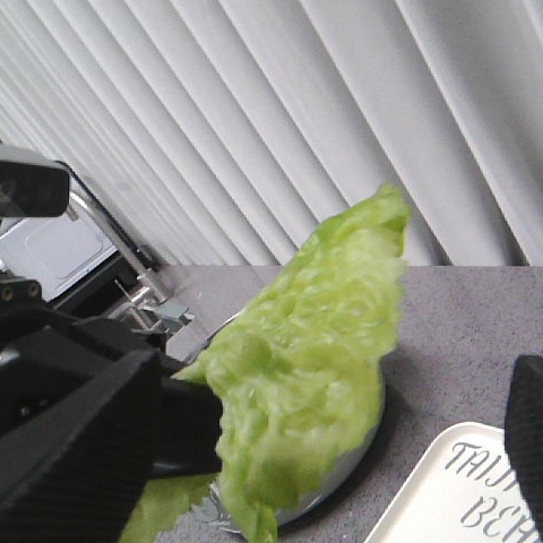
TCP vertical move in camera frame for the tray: Down.
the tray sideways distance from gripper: 11 cm right.
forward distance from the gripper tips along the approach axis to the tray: 27 cm.
